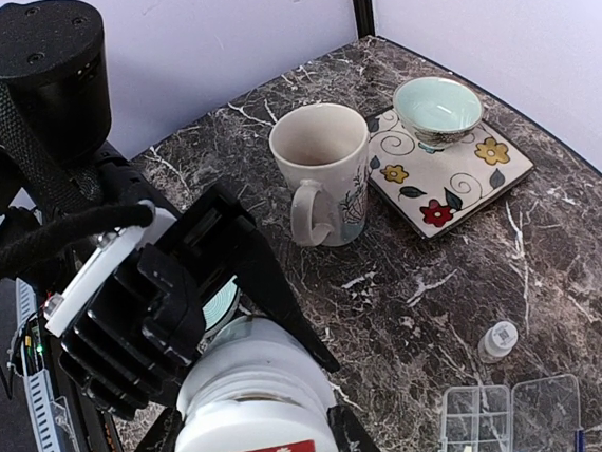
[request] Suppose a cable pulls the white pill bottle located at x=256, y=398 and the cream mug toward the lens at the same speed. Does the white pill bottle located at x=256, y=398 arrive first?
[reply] yes
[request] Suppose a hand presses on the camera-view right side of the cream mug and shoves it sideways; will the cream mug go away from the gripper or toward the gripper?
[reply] toward the gripper
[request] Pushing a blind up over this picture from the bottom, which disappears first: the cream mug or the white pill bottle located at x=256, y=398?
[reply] the white pill bottle
